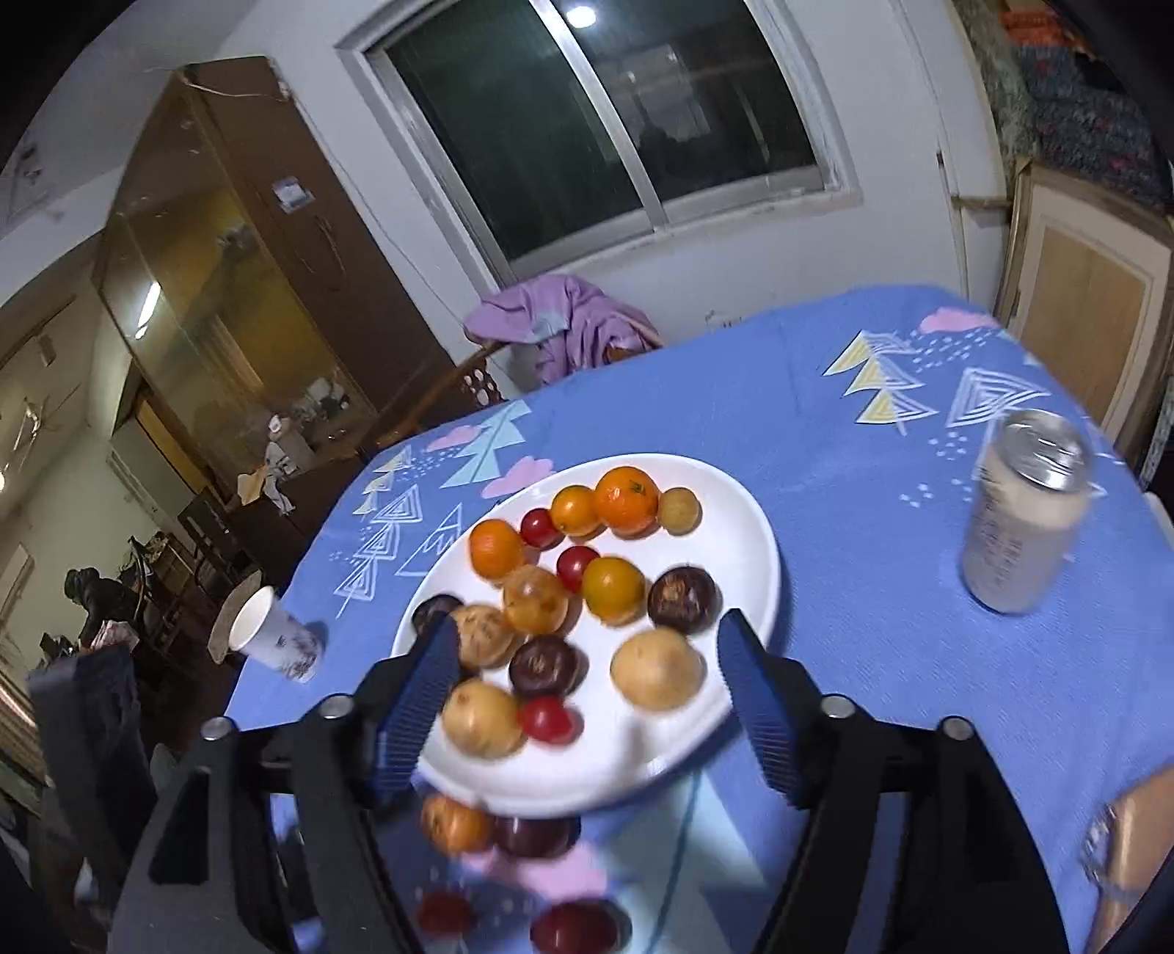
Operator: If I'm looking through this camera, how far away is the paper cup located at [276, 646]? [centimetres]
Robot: 33 cm
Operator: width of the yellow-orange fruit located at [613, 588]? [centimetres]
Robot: 4 cm
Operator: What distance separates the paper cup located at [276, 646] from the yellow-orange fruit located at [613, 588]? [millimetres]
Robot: 328 mm
